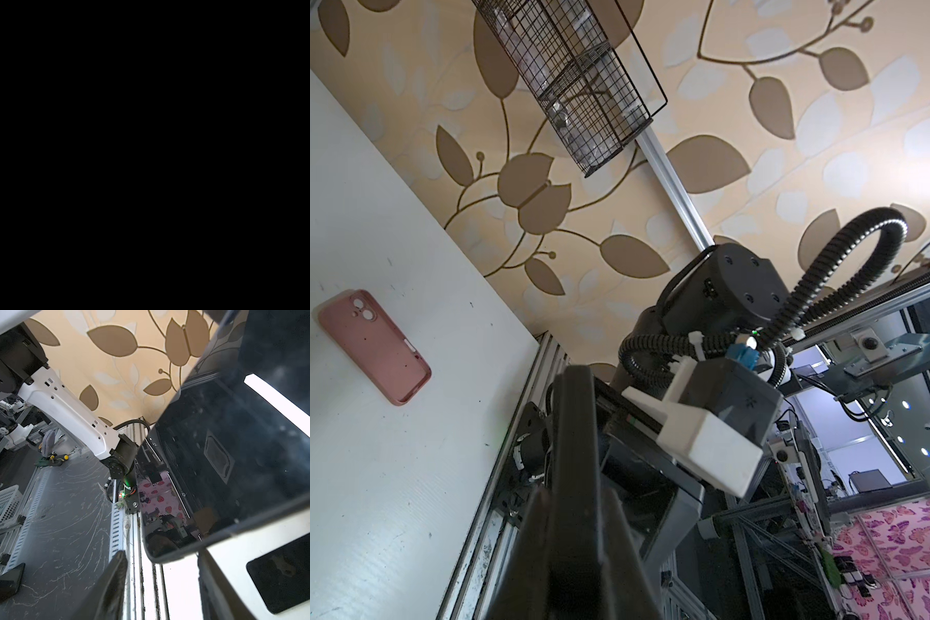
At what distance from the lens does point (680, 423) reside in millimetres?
159

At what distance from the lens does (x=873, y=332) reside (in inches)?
30.15

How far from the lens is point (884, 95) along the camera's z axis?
604 mm

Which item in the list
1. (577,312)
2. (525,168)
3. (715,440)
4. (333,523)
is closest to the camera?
(715,440)

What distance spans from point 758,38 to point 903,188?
1.159 feet

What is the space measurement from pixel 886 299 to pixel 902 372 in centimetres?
13.2

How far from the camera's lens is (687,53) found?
22.64 inches

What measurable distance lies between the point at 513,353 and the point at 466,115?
1.435 ft

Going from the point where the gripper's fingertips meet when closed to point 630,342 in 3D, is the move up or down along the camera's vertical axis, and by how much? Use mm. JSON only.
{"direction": "up", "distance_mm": 29}

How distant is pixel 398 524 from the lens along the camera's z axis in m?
0.361

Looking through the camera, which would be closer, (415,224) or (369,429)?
(369,429)

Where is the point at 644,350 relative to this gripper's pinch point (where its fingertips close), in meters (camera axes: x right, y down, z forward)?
(0.029, -0.024, 0.151)

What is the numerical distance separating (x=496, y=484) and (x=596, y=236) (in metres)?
0.469

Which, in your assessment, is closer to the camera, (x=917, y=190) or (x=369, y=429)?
(x=369, y=429)

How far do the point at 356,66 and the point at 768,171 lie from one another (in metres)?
0.778

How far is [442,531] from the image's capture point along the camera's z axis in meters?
0.401

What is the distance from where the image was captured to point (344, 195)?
18.85 inches

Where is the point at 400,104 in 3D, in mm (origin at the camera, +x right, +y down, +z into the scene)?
(-423, -370, 614)

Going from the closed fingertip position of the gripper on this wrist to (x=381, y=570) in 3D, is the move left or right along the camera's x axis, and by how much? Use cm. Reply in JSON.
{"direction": "left", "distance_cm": 23.5}

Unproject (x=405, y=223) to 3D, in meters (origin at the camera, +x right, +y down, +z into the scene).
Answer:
(-0.380, -0.141, 0.562)

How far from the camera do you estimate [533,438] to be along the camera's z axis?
56.4 cm

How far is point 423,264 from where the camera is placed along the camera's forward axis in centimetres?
56.3

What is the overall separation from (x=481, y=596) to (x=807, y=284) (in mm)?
489

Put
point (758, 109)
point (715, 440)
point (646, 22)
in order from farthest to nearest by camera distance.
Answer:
1. point (758, 109)
2. point (646, 22)
3. point (715, 440)

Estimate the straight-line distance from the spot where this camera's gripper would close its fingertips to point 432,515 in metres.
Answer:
0.419

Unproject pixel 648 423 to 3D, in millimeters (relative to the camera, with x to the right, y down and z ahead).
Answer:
(16, 65, 217)

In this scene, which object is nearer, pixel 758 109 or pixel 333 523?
pixel 333 523
